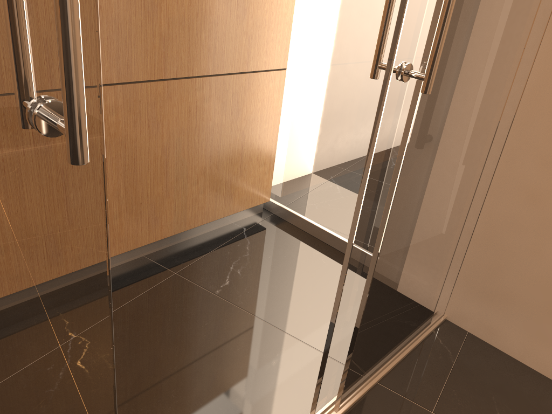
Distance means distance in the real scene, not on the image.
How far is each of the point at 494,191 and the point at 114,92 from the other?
1648mm

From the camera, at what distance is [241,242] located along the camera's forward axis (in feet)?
9.06

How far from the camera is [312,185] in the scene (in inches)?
111

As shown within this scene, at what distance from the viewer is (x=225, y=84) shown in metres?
2.38

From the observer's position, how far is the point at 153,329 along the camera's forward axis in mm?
2049

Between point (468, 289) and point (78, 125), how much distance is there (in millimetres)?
2085

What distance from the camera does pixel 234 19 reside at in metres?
2.26

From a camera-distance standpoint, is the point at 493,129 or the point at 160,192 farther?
the point at 160,192

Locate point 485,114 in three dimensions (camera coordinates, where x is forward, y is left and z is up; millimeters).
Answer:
(1638, -719, 319)

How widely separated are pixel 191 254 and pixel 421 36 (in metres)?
1.77

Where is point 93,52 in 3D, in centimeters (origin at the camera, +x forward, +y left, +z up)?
(60, 23, 19)

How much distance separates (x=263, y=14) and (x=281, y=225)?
1238 mm

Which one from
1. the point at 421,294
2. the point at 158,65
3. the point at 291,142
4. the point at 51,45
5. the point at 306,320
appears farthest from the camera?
the point at 291,142

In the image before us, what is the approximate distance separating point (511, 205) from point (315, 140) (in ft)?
3.66

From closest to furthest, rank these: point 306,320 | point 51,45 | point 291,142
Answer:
point 51,45 < point 306,320 < point 291,142

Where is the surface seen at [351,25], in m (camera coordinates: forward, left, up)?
(2.38, -0.38, 0.90)

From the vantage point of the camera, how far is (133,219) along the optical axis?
7.56 ft

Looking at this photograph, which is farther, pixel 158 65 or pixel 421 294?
pixel 158 65

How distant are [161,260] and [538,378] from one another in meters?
1.85

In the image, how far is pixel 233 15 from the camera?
7.39ft

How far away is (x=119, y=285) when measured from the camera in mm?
2280

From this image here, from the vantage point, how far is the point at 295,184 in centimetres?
292

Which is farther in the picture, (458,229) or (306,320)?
(306,320)
